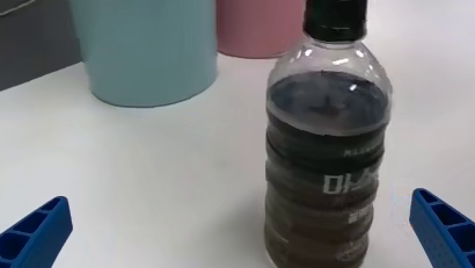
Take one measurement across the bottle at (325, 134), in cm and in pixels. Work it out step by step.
True span ≈ 6.3 cm
Endpoints: (266, 134), (383, 135)
Span in pixels = √((383 − 266)² + (135 − 134)²) = 117 px
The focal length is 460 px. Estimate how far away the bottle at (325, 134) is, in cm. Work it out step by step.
Distance from the camera = focal length × true span / span in pixels = 460 × 6.3 / 117 = 24.8 cm
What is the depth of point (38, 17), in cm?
317.0
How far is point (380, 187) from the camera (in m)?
0.36
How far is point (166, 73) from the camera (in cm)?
45.9
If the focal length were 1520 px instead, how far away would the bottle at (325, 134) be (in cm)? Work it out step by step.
Distance from the camera = focal length × true span / span in pixels = 1520 × 6.3 / 117 = 81.8 cm
